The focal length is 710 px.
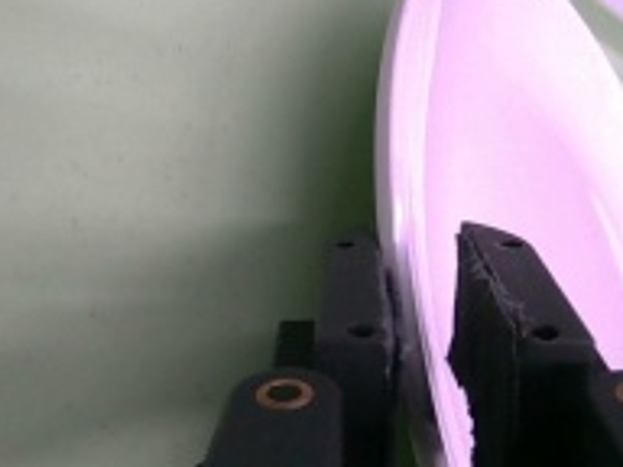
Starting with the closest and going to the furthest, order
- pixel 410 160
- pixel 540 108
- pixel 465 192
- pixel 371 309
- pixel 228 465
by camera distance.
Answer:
pixel 228 465
pixel 371 309
pixel 410 160
pixel 465 192
pixel 540 108

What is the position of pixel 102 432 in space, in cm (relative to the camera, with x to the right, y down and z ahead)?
(-2.9, 2.8, 10.0)

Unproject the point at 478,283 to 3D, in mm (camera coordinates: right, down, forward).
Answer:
(22, 7, 92)

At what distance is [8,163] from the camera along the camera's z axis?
0.101 m

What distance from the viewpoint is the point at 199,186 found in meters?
0.124

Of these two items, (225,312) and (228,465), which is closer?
(228,465)

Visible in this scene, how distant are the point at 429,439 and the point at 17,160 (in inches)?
2.69

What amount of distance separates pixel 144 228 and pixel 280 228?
3.0cm

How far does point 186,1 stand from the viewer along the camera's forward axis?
134mm

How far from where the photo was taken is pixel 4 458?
9.0 centimetres

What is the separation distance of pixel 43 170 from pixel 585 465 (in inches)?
3.23

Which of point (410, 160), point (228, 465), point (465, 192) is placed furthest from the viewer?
point (465, 192)

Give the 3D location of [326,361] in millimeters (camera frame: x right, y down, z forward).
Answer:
(2, 14, 77)

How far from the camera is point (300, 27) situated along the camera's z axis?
0.156m

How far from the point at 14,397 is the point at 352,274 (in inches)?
1.83

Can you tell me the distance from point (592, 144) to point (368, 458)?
0.612 feet

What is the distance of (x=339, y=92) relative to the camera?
6.29 inches

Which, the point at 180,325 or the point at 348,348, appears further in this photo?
the point at 180,325

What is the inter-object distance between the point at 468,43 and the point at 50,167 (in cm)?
12.3

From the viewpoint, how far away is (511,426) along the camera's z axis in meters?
0.077

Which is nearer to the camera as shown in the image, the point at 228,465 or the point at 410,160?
the point at 228,465

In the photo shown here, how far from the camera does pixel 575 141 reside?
227 millimetres

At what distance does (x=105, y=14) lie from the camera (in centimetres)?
12.0
